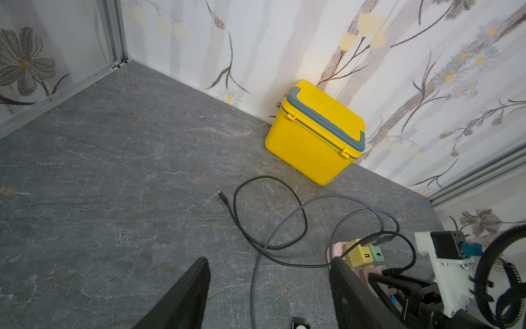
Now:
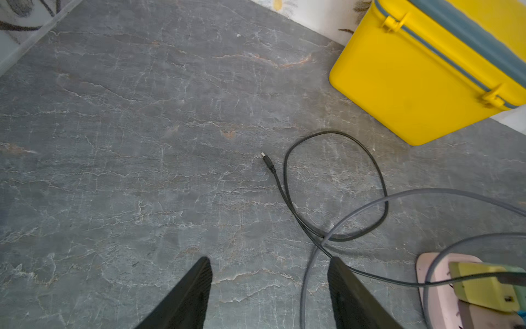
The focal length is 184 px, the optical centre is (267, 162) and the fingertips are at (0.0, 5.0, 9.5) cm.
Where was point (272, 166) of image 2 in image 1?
[226, 200]
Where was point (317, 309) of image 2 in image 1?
[264, 302]
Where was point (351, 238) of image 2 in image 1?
[284, 247]
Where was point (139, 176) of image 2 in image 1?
[121, 210]
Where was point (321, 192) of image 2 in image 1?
[263, 217]
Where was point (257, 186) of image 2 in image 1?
[216, 214]
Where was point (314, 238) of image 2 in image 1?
[258, 248]
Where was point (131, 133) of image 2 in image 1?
[116, 179]
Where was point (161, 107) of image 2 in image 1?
[142, 161]
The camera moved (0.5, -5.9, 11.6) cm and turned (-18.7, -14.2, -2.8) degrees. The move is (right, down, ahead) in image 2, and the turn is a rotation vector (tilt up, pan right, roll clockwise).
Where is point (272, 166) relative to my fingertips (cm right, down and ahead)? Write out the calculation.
In image 1: (226, 200)
Lens distortion: small, but non-square pixels can throw off triangulation
Estimated depth ≈ 25.2 cm
Right of the camera = (x − centre x) × depth / focal length = (272 − 267) × 25.2 / 184 = 0.7 cm
Down from the camera = (y − centre y) × depth / focal length = (166 − 162) × 25.2 / 184 = 0.5 cm
Offset = (right, down, depth) − fingertips = (0.7, 0.5, 25.2) − (0.0, 5.0, 9.5) = (0.7, -4.5, 15.7) cm
Between the fingers? no
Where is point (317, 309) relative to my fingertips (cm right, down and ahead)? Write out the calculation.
In image 1: (264, 302)
Lens distortion: small
With the camera's turn undone = (264, 302) rotated by (18.7, 14.2, 2.8) degrees = (303, 226)
Shift in y = 226 − 309 = -83 px
Pixels from centre = 226 − 162 = 64 px
Depth = (focal length × move down − pixels from centre × move ahead) / shift = (184 × (-5.9) − 64 × 11.6) / (-83) = (-1085.6 − 742.4) / (-83) = -1828 / (-83) = 22.0 cm
Right of the camera ≈ 6.0 cm
Down from the camera ≈ 16.5 cm
Offset = (right, down, depth) − fingertips = (6.0, 16.5, 22.0) − (0.0, 5.0, 9.5) = (6.0, 11.5, 12.5) cm
Between the fingers? no
